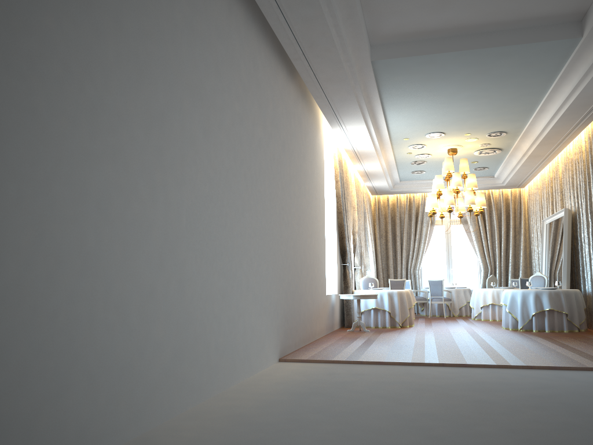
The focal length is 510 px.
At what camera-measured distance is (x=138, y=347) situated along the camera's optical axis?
11.4ft

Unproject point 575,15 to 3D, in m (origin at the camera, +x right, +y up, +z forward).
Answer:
(3.79, 2.80, 6.97)

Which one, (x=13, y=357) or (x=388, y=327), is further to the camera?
(x=388, y=327)

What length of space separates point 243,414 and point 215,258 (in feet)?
4.78

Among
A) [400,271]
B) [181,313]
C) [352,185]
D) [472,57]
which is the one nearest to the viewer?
[181,313]

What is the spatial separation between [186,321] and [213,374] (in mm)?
777

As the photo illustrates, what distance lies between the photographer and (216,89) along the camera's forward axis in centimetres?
502

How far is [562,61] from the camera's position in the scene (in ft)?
25.8

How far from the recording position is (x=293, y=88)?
811cm

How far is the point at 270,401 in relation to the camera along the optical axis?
14.6 ft

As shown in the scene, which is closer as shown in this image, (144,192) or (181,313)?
(144,192)

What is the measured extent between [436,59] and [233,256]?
4648 millimetres

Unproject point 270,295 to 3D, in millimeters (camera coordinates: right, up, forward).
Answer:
(-333, -919, 6493)

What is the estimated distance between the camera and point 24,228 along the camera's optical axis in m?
2.53

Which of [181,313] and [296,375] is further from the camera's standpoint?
[296,375]

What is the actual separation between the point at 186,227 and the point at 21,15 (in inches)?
81.0

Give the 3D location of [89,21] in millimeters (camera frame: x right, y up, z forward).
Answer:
(-1248, 1210, 3096)

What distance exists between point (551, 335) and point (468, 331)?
1.53 m

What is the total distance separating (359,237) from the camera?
564 inches

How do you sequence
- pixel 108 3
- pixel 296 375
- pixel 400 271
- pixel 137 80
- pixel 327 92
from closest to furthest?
pixel 108 3
pixel 137 80
pixel 296 375
pixel 327 92
pixel 400 271

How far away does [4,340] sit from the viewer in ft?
7.83

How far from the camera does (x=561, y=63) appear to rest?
311 inches

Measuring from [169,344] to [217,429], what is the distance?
2.40 ft
